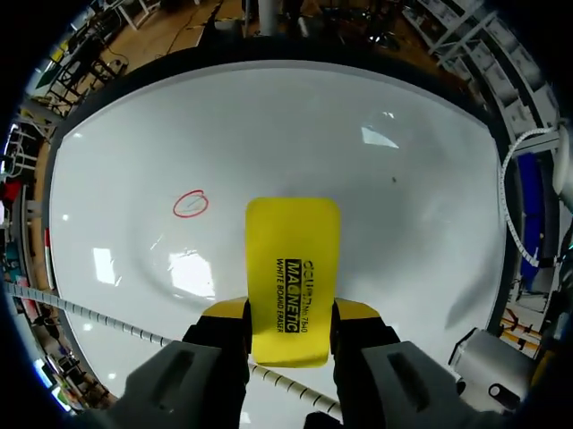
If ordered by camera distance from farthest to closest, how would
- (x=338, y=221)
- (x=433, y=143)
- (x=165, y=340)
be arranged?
(x=433, y=143) > (x=165, y=340) > (x=338, y=221)

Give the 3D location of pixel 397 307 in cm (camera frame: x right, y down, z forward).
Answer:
(10.9, 9.2, 15.7)

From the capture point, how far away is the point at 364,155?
0.512 ft

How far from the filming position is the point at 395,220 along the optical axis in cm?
15.7

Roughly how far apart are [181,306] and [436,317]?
293 mm

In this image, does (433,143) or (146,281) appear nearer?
(146,281)

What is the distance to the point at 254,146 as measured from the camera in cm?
14.9

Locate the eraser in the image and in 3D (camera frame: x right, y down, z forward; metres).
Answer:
(293, 268), at (0.001, 0.025, 0.094)

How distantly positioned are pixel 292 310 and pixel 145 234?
15.2 centimetres

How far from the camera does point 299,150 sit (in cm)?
15.2

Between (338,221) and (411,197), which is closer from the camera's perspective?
(338,221)

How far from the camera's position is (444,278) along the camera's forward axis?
0.532ft

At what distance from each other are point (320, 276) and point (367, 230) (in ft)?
0.27

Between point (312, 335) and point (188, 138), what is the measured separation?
18.6cm

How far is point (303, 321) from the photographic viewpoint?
0.10 meters

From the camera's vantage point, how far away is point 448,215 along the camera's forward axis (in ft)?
0.54

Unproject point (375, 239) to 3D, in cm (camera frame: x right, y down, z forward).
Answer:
(7.5, 1.9, 15.5)

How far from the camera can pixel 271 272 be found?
9.5cm
